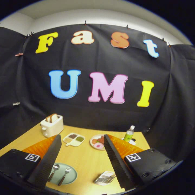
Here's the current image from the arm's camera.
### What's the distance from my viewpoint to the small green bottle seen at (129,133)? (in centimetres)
58.1 cm

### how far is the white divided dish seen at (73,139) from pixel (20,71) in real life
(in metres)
1.094 m

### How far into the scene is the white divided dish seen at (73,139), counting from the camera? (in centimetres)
64.8 cm

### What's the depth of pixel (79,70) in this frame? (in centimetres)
79.2 cm

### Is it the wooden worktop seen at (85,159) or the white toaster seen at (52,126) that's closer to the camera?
the wooden worktop

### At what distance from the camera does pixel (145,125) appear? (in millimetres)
904 mm

